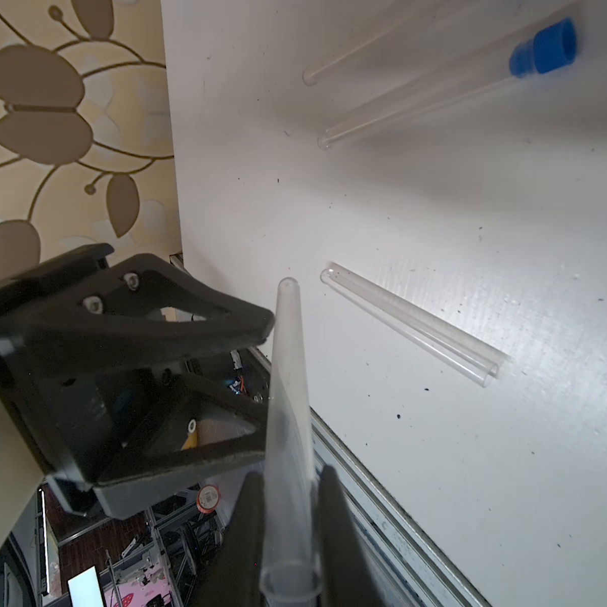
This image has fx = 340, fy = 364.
Question: After rotating the image 180 degrees, does the blue stopper @ <545, 53> appear to the left of the bare tube @ <289, 572>?
Answer: yes

Question: Consider two statements: the blue stopper @ <545, 53> is to the right of the bare tube @ <289, 572>, and the blue stopper @ <545, 53> is to the left of the bare tube @ <289, 572>. Which statement holds, the second claim or the first claim?
Answer: the first claim

Question: Turn the image upside down: which of the bare tube @ <289, 572> or the blue stopper @ <545, 53> would now appear higher?
Answer: the bare tube

Question: If y grows downward from the top of the photo, does the bare tube @ <289, 572> have a bigger y than the blue stopper @ <545, 53>?
Answer: yes

